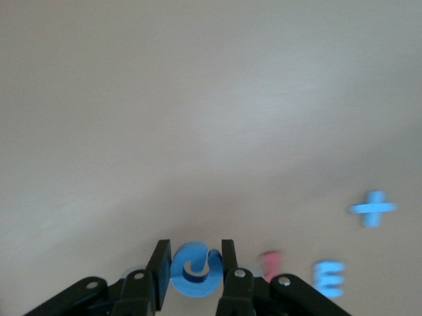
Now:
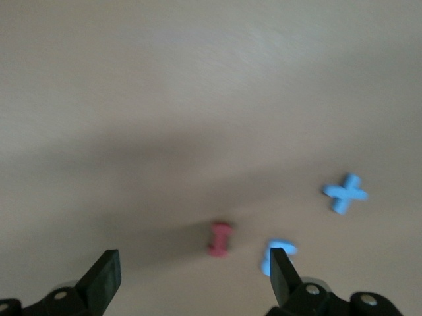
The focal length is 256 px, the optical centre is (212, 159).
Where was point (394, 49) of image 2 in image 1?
[340, 81]
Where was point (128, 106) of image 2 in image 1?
[148, 173]
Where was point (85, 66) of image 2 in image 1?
[115, 152]
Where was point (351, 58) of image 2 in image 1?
[307, 97]
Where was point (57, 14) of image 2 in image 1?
[92, 123]
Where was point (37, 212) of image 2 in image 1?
[96, 267]
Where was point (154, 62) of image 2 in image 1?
[160, 137]
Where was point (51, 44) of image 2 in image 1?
[91, 143]
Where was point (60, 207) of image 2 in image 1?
[112, 260]
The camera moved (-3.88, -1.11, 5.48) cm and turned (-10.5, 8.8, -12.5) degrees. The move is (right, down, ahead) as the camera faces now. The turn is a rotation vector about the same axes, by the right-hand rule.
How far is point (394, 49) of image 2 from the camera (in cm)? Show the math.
Same point in image 1: (340, 81)
Lens distortion: small
Without the rotation = (340, 81) rotated by (10.5, -8.8, 12.5) degrees = (319, 60)
Disparity in x = 319 - 394 = -75 px
Pixels from centre = 319 - 212 = 107 px
Depth = (focal length * move right - pixels from centre * move ahead) / disparity = (256 * (-3.88) - 107 * 5.48) / (-75) = (-993.28 - 586.36) / (-75) = -1579.64 / (-75) = 21.1 cm
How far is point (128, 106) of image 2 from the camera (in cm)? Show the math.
Same point in image 1: (148, 173)
Lens distortion: small
Without the rotation = (148, 173) rotated by (10.5, -8.8, 12.5) degrees = (107, 106)
Disparity in x = 107 - 128 = -21 px
Pixels from centre = 107 - 212 = -105 px
Depth = (focal length * move right - pixels from centre * move ahead) / disparity = (256 * (-3.88) - (-105) * 5.48) / (-21) = (-993.28 - (-575.4)) / (-21) = -417.88 / (-21) = 19.9 cm
